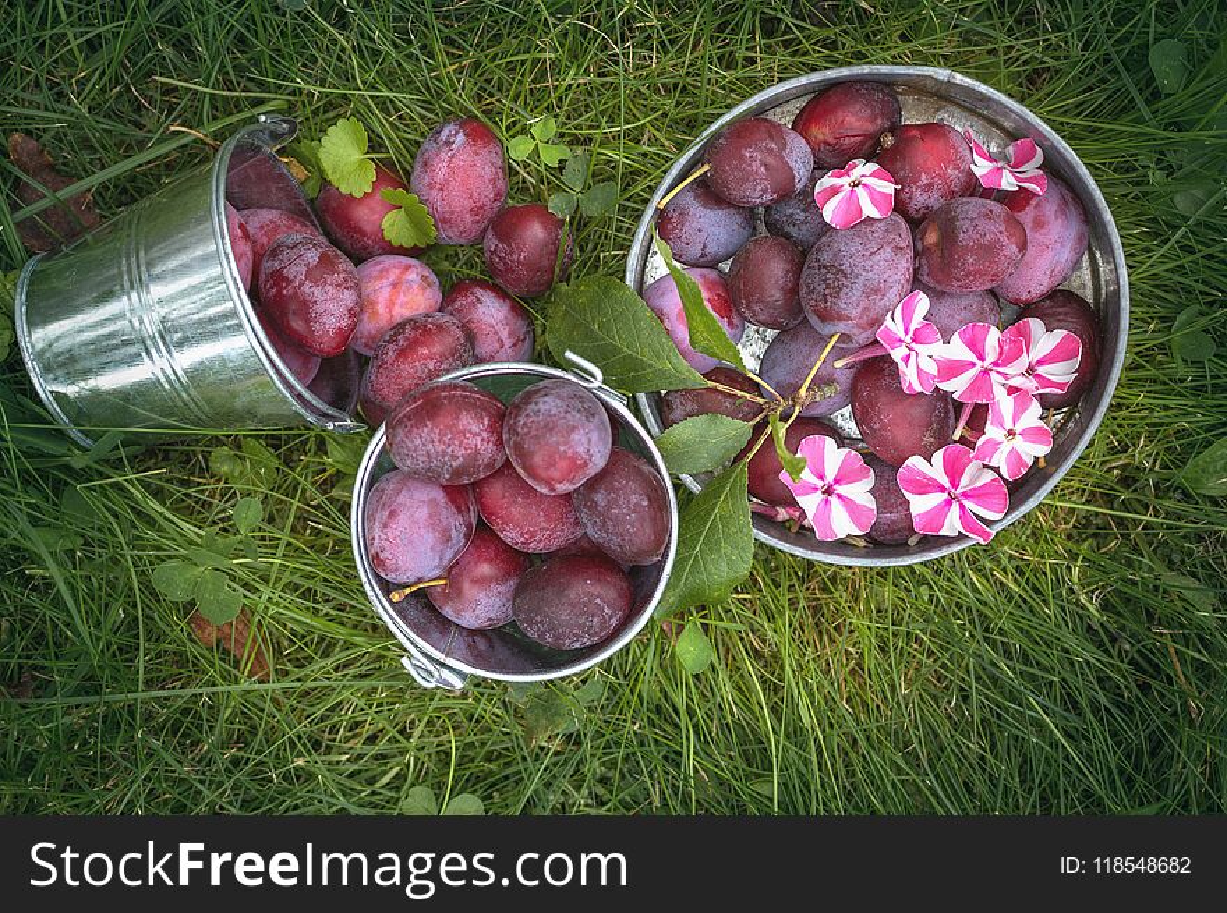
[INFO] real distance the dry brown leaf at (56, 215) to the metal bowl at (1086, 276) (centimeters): 44.4
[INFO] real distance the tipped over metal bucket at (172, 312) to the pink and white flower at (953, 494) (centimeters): 30.6
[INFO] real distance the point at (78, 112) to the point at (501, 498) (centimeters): 27.0
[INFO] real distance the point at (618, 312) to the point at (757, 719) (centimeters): 20.7
